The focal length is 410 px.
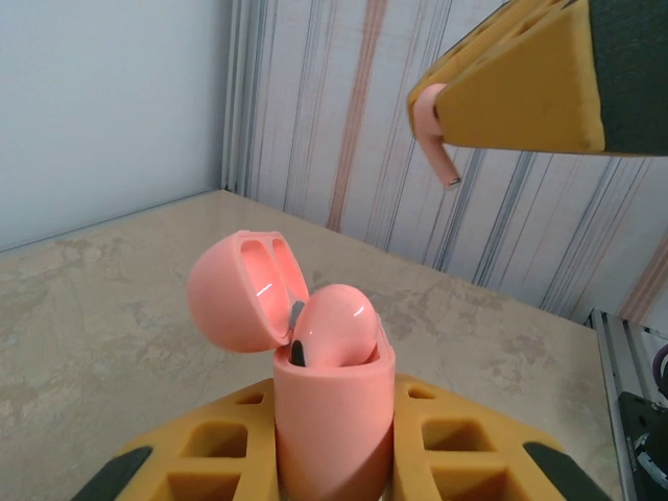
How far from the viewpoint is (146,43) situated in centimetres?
67.4

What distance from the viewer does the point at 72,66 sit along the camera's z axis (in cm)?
58.6

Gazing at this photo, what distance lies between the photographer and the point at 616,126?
0.328 ft

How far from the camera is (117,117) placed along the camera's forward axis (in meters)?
0.678

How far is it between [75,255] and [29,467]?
1.022 feet

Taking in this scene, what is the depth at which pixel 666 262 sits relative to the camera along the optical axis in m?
0.587

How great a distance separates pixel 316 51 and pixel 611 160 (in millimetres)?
508

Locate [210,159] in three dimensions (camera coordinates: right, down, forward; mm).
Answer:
(-268, -199, 911)

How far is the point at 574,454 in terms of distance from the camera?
38.0 cm

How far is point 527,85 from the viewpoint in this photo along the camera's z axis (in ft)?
0.333

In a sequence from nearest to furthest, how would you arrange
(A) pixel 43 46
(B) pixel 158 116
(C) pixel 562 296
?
(A) pixel 43 46 → (C) pixel 562 296 → (B) pixel 158 116

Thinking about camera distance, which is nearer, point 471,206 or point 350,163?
point 471,206

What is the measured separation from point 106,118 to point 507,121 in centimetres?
71.5

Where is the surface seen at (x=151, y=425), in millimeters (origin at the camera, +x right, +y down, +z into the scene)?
(-147, 146, 333)

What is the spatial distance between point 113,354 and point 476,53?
0.406 meters

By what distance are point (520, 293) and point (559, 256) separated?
9.1cm

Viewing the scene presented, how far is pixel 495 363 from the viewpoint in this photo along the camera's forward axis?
0.483m

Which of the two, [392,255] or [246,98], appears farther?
[246,98]

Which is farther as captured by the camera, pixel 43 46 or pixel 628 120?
pixel 43 46

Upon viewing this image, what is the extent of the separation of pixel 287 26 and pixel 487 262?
55.6 cm

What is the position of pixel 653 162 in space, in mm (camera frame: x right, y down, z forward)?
(448, -118, 557)

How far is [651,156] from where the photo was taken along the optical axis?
10.4 centimetres

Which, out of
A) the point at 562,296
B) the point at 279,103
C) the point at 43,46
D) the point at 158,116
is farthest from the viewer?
the point at 279,103
